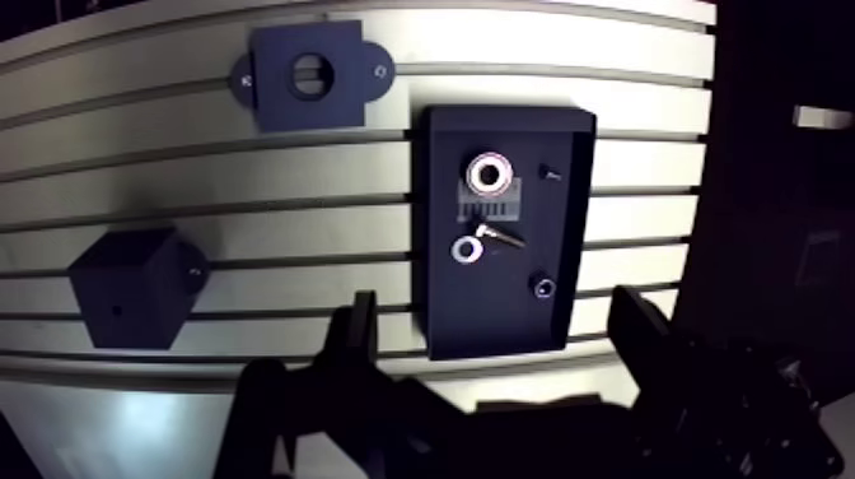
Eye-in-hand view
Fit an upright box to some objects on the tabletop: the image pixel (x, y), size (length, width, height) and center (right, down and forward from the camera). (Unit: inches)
black block with hole: [135, 289], [3.7, 3.0, 2.8], [-9.0, 1.3, 13.6] in
black block with hole: [323, 74], [4.6, 2.9, 1.0], [-3.2, -4.5, 12.7] in
black box: [512, 301], [8.5, 5.4, 1.3], [2.3, 0.1, 15.2] in

